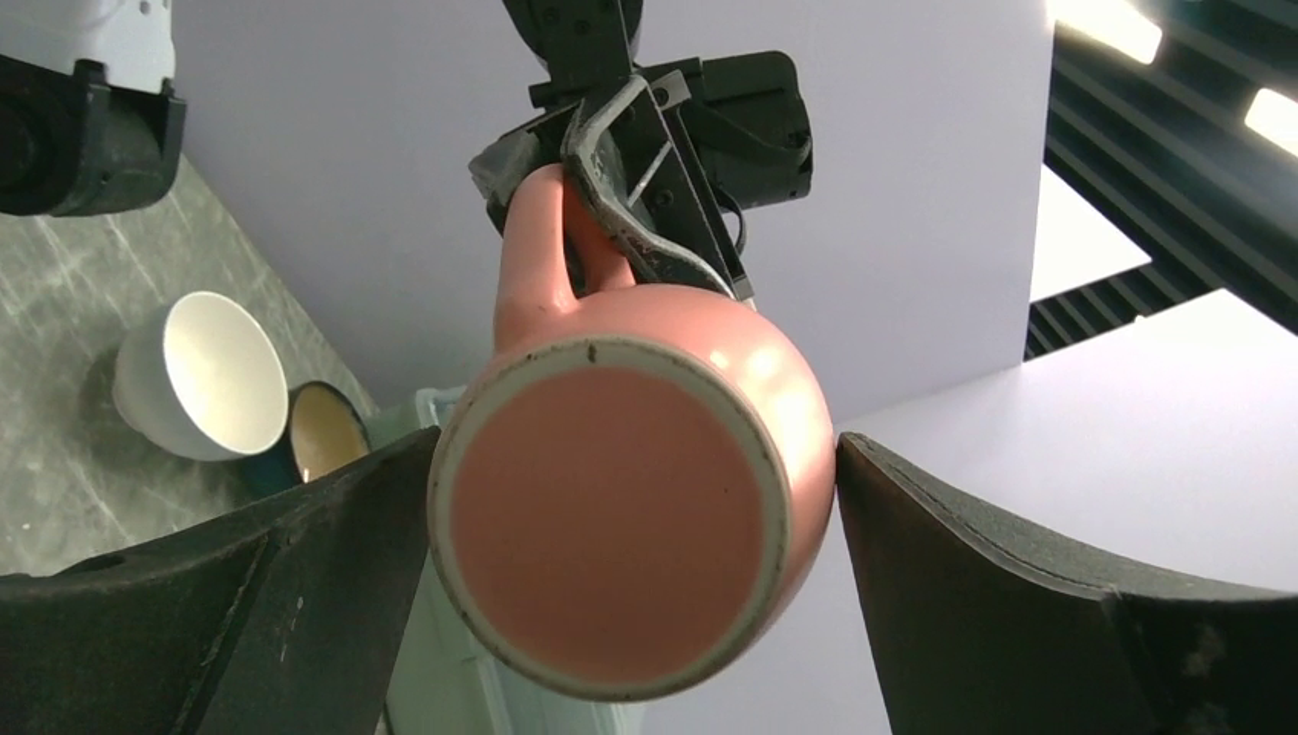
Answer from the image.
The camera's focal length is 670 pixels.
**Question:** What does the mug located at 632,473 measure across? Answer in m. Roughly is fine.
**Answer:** I'd put it at 0.06 metres.

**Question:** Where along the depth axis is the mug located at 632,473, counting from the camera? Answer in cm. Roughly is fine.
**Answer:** Depth: 10 centimetres.

